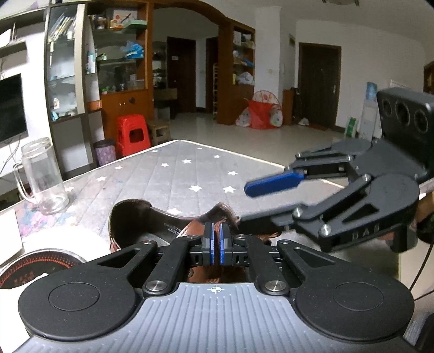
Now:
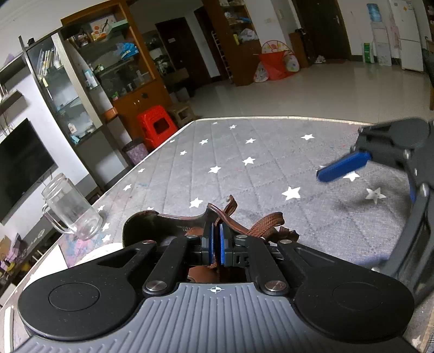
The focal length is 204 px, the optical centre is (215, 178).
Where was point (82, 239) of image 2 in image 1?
[42, 213]
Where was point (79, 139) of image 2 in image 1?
[58, 117]
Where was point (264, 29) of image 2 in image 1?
[263, 78]
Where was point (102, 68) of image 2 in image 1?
[105, 58]
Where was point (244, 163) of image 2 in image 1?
[224, 190]
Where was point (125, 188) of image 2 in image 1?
[99, 178]
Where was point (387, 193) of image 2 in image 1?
hidden
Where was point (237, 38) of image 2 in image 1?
[235, 78]
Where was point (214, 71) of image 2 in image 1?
[201, 102]
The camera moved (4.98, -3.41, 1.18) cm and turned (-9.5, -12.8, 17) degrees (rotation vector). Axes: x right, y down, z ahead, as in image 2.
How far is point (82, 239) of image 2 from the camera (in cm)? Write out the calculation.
In image 1: (42, 213)
Lens distortion: too large to triangulate
Depth ≈ 37.6 cm
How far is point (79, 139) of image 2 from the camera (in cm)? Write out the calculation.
In image 1: (58, 117)
Lens distortion: too large to triangulate
Depth ≈ 161.9 cm
